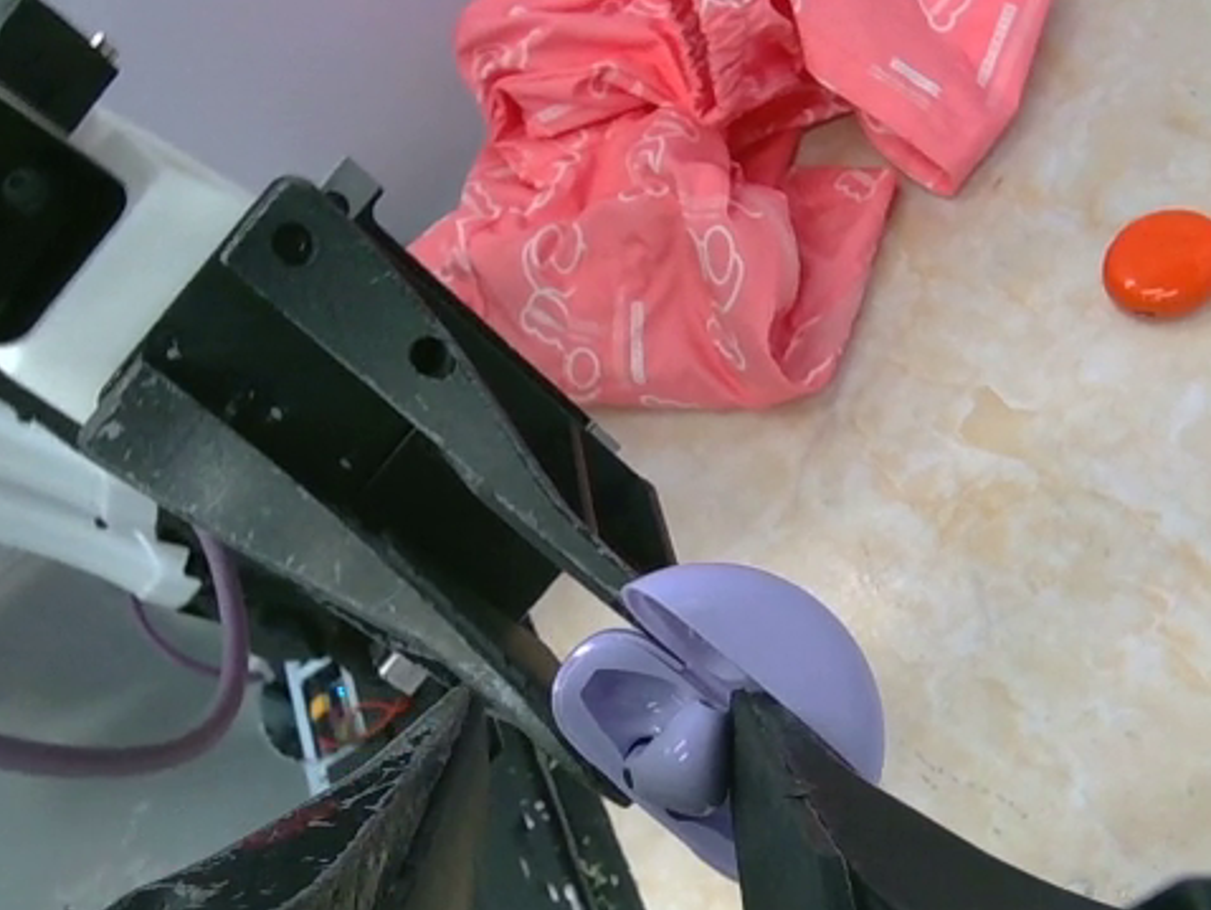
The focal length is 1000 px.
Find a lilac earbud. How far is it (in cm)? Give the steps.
Position in the image: (642, 698)
Edges: (643, 808), (822, 604)
Size in pixels = √((822 - 643)² + (808 - 604)²) = 271 px
Physical size ≈ 4.1 cm
Depth = focal length · physical size / size in pixels = 1000 · 4.1 / 271 = 15.1 cm
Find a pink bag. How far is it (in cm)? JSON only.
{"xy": [634, 234], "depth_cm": 47.5}
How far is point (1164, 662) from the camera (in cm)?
38.2
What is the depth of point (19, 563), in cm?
75.0
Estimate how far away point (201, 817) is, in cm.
57.1
